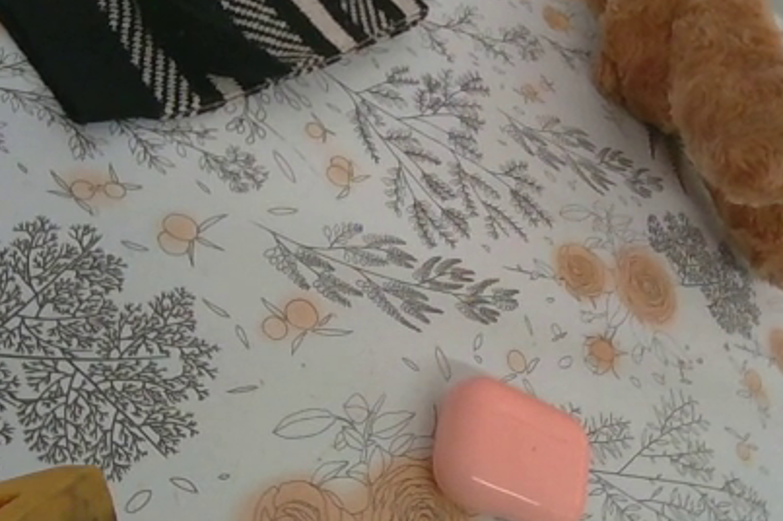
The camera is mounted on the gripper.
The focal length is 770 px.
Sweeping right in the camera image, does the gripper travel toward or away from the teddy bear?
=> Toward
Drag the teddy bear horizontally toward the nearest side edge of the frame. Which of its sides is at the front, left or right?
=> Right
